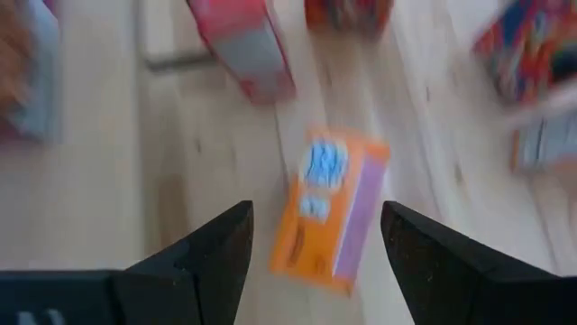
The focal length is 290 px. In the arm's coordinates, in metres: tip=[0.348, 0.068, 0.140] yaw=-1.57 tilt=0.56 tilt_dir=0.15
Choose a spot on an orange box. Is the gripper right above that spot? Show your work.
Orange box: at (329, 209)
Where the gripper would land: (320, 214)
Offset right in the picture ≈ 0.004 m
Offset up in the picture ≈ 0.002 m
Picture right, in the arm's axes = (cos(yaw), sin(yaw)) = (cos(-1.57), sin(-1.57)) = (0.001, -1.000)
Picture up, in the arm's axes = (-sin(yaw), cos(yaw)) = (1.000, 0.001)
Move = offset right × picture right + offset up × picture up = 0.004 × (0.001, -1.000) + 0.002 × (1.000, 0.001) = (0.002, -0.004) m
New position = tip + move = (0.348, 0.068) + (0.002, -0.004) = (0.350, 0.064) m
Length of the move = √(0.002² + (-0.004)²) = 0.004 m
Lined up (within 0.02 m)? 0.004 < 0.02, so yes
